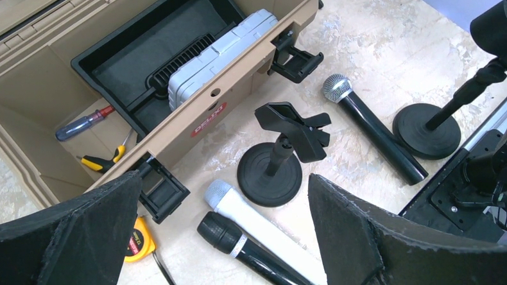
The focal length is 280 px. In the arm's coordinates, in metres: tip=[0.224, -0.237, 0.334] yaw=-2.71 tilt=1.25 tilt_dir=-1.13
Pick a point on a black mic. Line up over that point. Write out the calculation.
Black mic: pixel (338, 92)
Where the gripper would land: (234, 225)
Gap right in the picture ≈ 0.182 m
Gap up in the picture ≈ 0.223 m
Picture right, in the arm's axes = (cos(yaw), sin(yaw)) = (cos(-2.71), sin(-2.71)) = (-0.908, -0.418)
Picture up, in the arm's axes = (-sin(yaw), cos(yaw)) = (0.418, -0.908)
Move = gap right × picture right + gap up × picture up = 0.182 × (-0.908, -0.418) + 0.223 × (0.418, -0.908) = (-0.072, -0.279) m
Target = tip + move = (0.224, -0.237) + (-0.072, -0.279) = (0.152, -0.516) m
Distance to move = √((-0.072)² + (-0.279)²) = 0.288 m
Already lined up (within 0.02 m)? 0.288 ≥ 0.02, so no
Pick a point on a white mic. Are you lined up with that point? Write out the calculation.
White mic: pixel (224, 199)
Where the gripper would land: (234, 225)
Gap right in the picture ≈ -0.015 m
Gap up in the picture ≈ 0.035 m
Picture right, in the arm's axes = (cos(yaw), sin(yaw)) = (cos(-2.71), sin(-2.71)) = (-0.908, -0.418)
Picture up, in the arm's axes = (-sin(yaw), cos(yaw)) = (0.418, -0.908)
Move = gap right × picture right + gap up × picture up = -0.015 × (-0.908, -0.418) + 0.035 × (0.418, -0.908) = (0.028, -0.026) m
Target = tip + move = (0.224, -0.237) + (0.028, -0.026) = (0.252, -0.263) m
Distance to move = √(0.028² + (-0.026)²) = 0.038 m
Lined up (within 0.02 m)? 0.038 ≥ 0.02, so no
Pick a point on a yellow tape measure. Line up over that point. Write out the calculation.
Yellow tape measure: pixel (142, 246)
Where the gripper would land: (234, 225)
Gap right in the picture ≈ -0.140 m
Gap up in the picture ≈ -0.030 m
Picture right, in the arm's axes = (cos(yaw), sin(yaw)) = (cos(-2.71), sin(-2.71)) = (-0.908, -0.418)
Picture up, in the arm's axes = (-sin(yaw), cos(yaw)) = (0.418, -0.908)
Move = gap right × picture right + gap up × picture up = -0.140 × (-0.908, -0.418) + (-0.030) × (0.418, -0.908) = (0.115, 0.086) m
Target = tip + move = (0.224, -0.237) + (0.115, 0.086) = (0.339, -0.151) m
Distance to move = √(0.115² + 0.086²) = 0.144 m
Already lined up (within 0.02 m)? 0.144 ≥ 0.02, so no
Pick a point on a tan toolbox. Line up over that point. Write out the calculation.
Tan toolbox: pixel (38, 18)
Where the gripper would land: (234, 225)
Gap right in the picture ≈ -0.258 m
Gap up in the picture ≈ 0.242 m
Picture right, in the arm's axes = (cos(yaw), sin(yaw)) = (cos(-2.71), sin(-2.71)) = (-0.908, -0.418)
Picture up, in the arm's axes = (-sin(yaw), cos(yaw)) = (0.418, -0.908)
Move = gap right × picture right + gap up × picture up = -0.258 × (-0.908, -0.418) + 0.242 × (0.418, -0.908) = (0.335, -0.112) m
Target = tip + move = (0.224, -0.237) + (0.335, -0.112) = (0.559, -0.349) m
Distance to move = √(0.335² + (-0.112)²) = 0.353 m
Already lined up (within 0.02 m)? 0.353 ≥ 0.02, so no
